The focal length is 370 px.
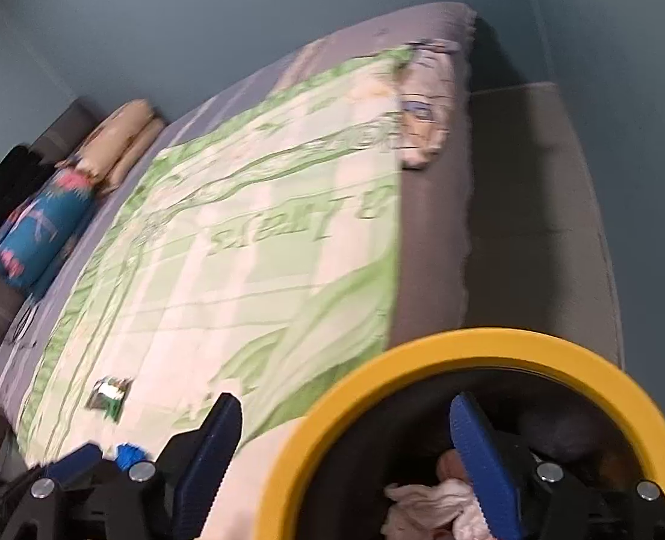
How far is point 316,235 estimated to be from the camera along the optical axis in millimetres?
484

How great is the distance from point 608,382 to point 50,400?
3.431 ft

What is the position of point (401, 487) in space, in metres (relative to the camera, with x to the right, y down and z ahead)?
(0.064, 0.205, 0.303)

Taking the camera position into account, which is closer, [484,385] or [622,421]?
[622,421]

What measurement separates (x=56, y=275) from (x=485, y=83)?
84.40 inches

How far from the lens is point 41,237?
129.9 cm

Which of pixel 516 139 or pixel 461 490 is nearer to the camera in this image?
pixel 461 490

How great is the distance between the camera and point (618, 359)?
0.573 m

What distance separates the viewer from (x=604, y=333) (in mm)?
623

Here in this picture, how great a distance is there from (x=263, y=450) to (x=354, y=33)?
138.1 centimetres

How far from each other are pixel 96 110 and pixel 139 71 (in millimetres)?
614

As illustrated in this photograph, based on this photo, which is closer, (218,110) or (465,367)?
(465,367)

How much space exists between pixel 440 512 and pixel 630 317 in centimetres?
54.5

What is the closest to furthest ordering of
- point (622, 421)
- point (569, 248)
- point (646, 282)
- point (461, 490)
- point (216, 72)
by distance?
point (622, 421) → point (461, 490) → point (646, 282) → point (569, 248) → point (216, 72)

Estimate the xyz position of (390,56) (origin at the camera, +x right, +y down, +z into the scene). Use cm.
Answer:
(12.1, -47.5, 71.2)

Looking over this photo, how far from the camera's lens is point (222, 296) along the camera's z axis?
519mm

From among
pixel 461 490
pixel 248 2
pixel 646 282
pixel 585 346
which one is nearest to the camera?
pixel 461 490

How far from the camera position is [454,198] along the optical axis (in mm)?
566

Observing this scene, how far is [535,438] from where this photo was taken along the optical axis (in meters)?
0.223

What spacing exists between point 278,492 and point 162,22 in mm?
2107

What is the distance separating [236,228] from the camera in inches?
23.95

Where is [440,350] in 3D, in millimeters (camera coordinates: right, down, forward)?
(70, 51, 229)

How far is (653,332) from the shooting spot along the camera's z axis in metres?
0.389
